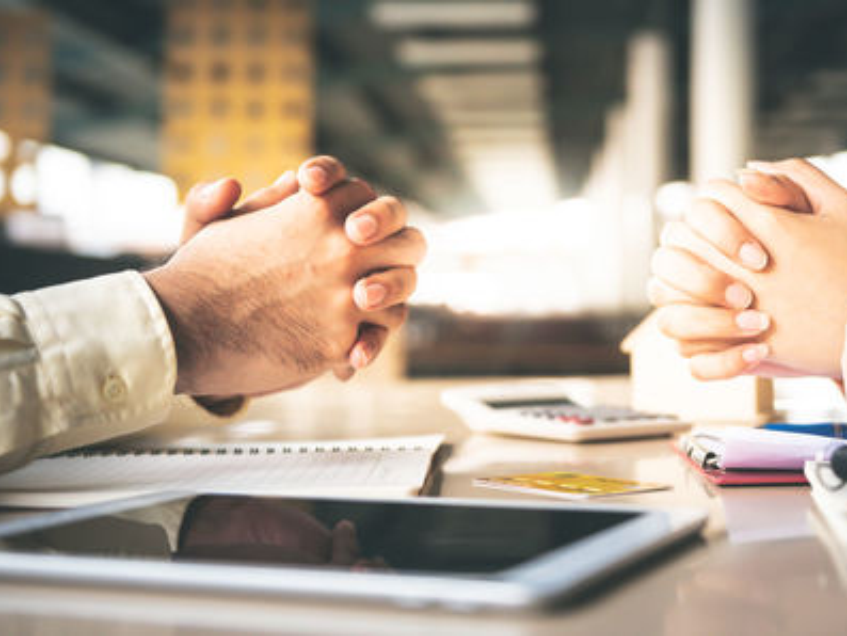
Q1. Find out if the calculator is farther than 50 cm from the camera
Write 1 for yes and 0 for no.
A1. 1

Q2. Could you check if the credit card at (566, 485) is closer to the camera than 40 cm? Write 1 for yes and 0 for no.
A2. 0

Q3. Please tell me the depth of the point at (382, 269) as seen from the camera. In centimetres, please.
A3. 79.4

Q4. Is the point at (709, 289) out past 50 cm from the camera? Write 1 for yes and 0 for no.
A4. 1

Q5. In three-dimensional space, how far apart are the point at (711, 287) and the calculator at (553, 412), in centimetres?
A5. 16.3

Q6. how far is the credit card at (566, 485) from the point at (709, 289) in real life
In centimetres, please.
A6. 16.0

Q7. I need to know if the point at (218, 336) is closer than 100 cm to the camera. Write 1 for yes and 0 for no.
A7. 1

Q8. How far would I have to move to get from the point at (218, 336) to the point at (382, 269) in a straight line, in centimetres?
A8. 13.2

